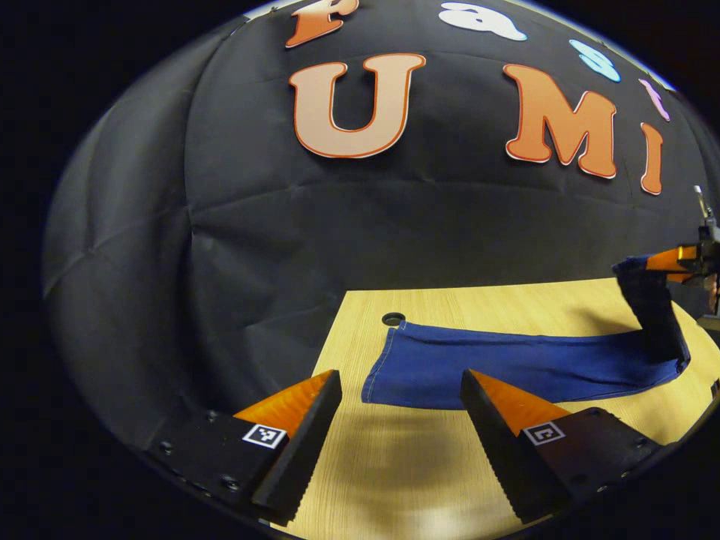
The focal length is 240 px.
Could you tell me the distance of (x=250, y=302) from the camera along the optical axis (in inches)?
23.68

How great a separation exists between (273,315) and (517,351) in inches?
24.16

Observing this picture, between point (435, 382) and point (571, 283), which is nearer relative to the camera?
point (435, 382)

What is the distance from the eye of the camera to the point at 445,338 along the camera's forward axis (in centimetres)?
42.8

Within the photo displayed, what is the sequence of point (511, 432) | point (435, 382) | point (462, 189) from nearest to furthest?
point (511, 432) → point (435, 382) → point (462, 189)

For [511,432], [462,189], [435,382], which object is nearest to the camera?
[511,432]

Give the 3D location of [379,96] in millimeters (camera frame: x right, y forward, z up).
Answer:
(19, 365, 400)

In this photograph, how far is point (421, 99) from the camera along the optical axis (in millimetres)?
357

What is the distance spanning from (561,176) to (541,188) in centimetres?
6.8

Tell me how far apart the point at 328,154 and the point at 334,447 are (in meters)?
0.607

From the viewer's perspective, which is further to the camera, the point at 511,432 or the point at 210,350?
the point at 210,350

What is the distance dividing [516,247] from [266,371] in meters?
0.814

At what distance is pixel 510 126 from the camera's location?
1.125ft

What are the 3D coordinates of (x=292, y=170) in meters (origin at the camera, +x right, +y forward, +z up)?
(-0.163, 0.494, 0.256)

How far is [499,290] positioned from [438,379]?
38.2 centimetres

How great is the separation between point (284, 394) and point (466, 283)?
24.17 inches

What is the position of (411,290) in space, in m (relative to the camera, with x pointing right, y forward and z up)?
(0.144, 0.661, -0.066)

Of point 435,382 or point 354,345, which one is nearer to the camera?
point 435,382

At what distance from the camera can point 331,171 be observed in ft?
1.620

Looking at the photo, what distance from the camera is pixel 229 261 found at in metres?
0.552

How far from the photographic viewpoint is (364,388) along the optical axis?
1.131 ft

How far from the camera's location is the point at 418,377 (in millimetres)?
349

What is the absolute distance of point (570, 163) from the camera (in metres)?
0.340
